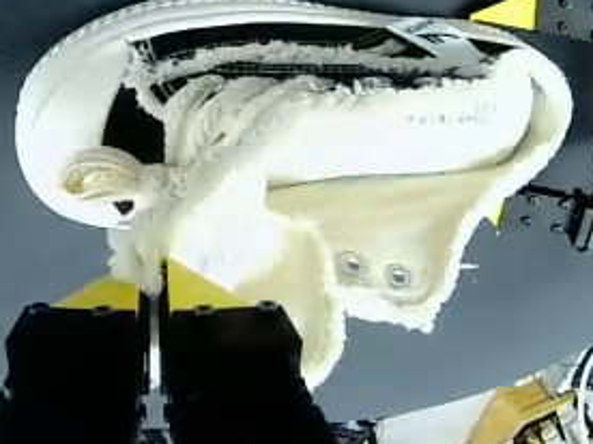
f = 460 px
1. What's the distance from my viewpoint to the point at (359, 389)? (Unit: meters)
0.351 meters
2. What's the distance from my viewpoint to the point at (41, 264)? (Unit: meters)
0.238 meters
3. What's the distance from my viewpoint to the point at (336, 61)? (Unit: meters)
0.155 meters
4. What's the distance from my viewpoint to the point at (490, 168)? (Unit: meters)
0.218 meters
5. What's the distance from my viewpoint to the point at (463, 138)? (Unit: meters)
0.203 meters
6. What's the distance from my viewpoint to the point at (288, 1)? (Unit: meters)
0.173 meters
